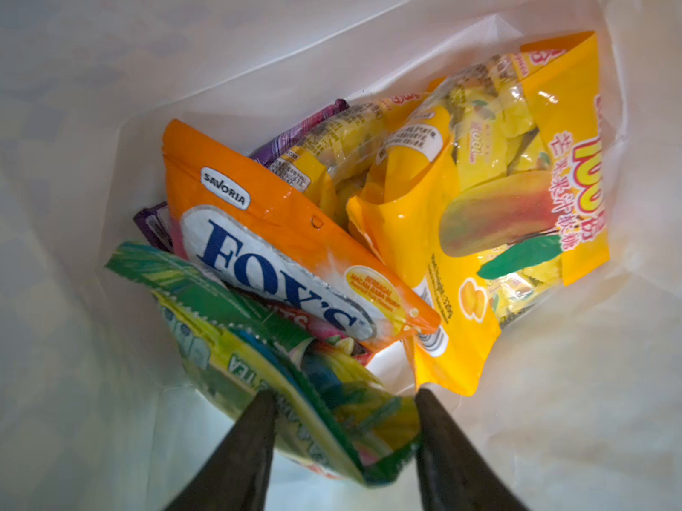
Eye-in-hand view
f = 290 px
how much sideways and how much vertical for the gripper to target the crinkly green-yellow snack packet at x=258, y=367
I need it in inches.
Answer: 1.0 in to the left, 0.5 in up.
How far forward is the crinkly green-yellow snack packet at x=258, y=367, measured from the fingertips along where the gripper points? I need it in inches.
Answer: About 0.2 in.
